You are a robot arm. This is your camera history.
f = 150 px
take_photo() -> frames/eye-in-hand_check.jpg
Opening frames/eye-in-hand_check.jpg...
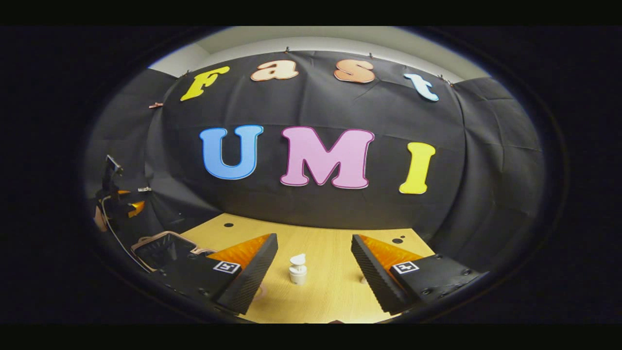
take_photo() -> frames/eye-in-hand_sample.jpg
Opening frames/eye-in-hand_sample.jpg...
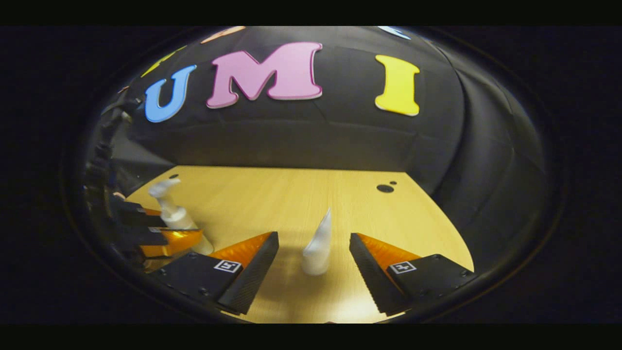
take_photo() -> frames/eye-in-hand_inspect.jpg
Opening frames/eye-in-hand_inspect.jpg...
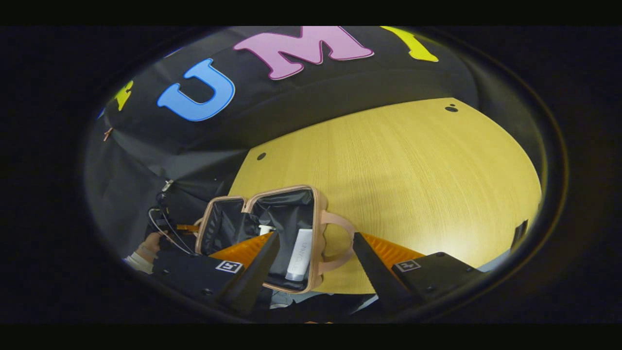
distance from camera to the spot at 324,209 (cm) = 32.6
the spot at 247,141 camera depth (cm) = 63.9
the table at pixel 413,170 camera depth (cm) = 29.4
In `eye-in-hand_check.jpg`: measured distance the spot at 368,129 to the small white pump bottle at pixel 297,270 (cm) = 63.1
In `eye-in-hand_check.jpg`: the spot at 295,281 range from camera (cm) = 34.6
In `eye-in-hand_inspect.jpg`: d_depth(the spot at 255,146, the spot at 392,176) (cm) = 38.2
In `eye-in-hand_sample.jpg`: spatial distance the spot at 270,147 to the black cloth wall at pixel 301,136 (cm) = 12.3
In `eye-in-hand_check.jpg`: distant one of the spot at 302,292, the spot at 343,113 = spot at 343,113
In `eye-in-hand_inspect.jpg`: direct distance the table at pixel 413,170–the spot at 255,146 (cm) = 69.8
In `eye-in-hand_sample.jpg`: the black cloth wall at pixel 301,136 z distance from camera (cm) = 46.6
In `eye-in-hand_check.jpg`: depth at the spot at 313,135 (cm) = 56.9
